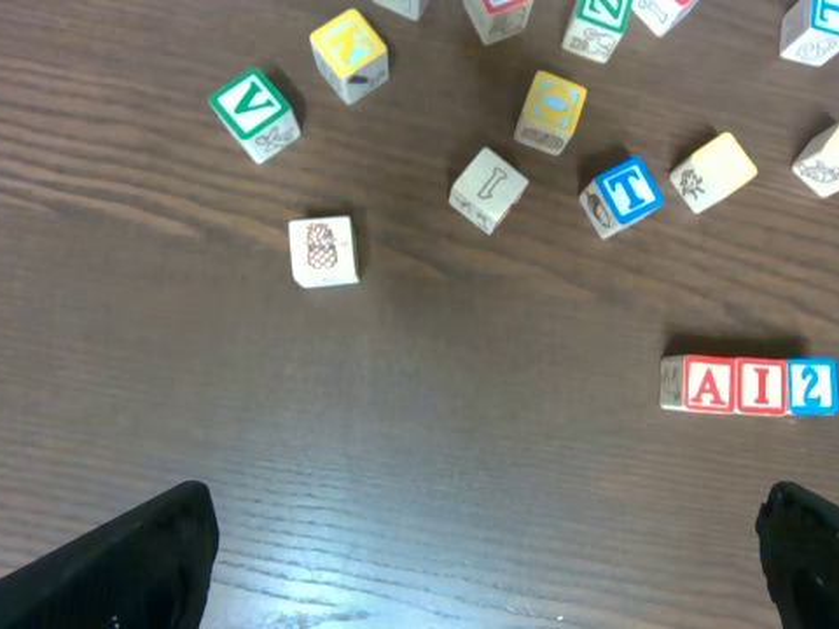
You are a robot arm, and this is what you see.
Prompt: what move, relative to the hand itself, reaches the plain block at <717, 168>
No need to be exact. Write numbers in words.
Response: right by thirteen centimetres / up by one centimetre / forward by twenty-five centimetres

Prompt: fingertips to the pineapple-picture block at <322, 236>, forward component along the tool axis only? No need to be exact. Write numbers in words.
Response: twenty centimetres

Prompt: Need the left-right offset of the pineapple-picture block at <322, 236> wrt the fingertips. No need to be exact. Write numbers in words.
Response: left by eight centimetres

